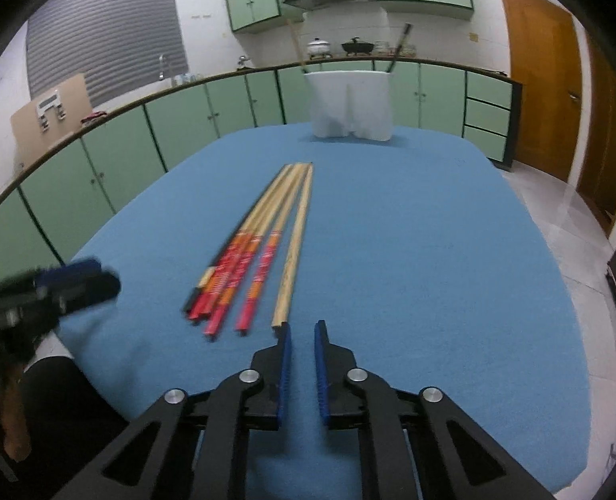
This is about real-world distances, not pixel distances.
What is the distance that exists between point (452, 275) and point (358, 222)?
8.7cm

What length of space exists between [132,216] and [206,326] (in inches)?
10.47

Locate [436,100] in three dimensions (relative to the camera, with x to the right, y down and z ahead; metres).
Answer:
(0.991, -1.173, 1.450)

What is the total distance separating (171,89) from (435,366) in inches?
70.18

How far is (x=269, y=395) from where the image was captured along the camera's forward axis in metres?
0.069

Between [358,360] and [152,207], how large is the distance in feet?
1.072

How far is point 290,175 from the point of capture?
0.274 m

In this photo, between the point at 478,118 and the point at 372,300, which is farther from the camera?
the point at 478,118

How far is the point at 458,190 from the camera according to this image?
0.230m

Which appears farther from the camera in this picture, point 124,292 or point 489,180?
point 489,180

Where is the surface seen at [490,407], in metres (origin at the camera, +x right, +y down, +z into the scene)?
(0.092, 0.076, 0.077)

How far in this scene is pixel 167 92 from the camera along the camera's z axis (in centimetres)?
113.1

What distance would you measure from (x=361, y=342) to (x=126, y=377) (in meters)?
0.150

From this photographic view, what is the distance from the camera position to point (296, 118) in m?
2.181

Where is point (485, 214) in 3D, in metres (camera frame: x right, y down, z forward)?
(0.173, -0.038, 0.193)

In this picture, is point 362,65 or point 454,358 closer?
point 454,358

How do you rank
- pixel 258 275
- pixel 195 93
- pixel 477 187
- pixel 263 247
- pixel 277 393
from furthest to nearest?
pixel 195 93
pixel 477 187
pixel 263 247
pixel 258 275
pixel 277 393

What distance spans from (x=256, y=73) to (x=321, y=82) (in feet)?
6.389

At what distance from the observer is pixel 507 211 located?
7.66 inches

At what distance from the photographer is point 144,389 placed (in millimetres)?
104

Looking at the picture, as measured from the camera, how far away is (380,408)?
5.9 cm

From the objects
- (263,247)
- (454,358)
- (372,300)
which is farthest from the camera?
(263,247)

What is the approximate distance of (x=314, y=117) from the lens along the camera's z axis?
38.8 cm
